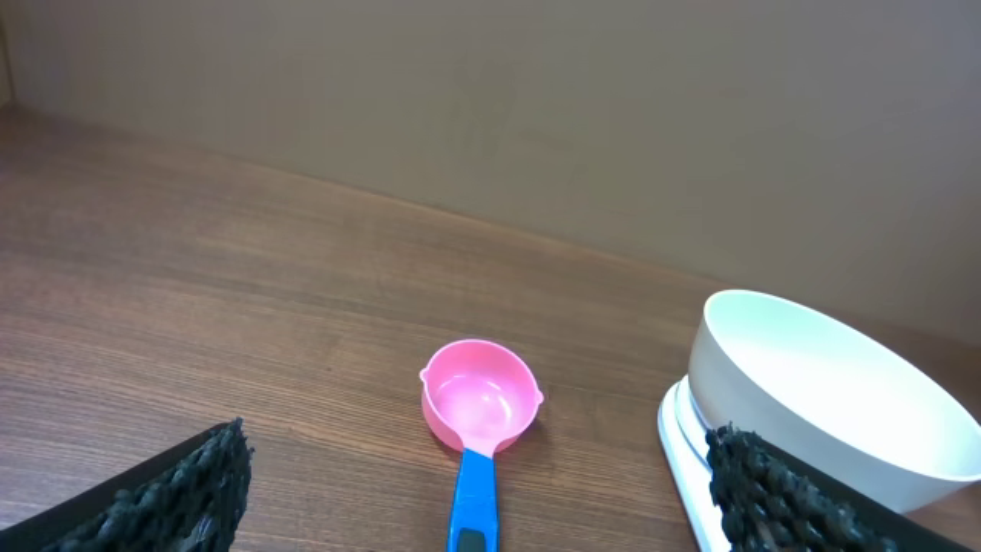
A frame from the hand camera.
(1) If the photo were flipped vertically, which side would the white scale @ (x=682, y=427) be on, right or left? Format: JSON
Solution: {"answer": "right"}
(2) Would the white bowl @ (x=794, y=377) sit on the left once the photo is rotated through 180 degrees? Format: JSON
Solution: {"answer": "yes"}
